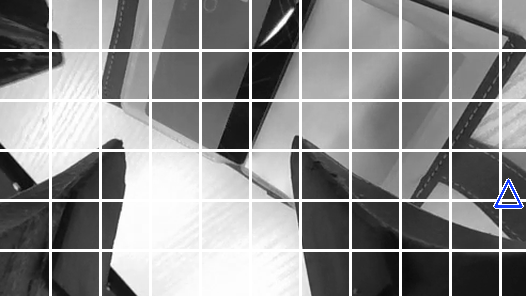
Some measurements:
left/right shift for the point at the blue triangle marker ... 10.9cm right.
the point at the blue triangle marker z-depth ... 15.0cm.
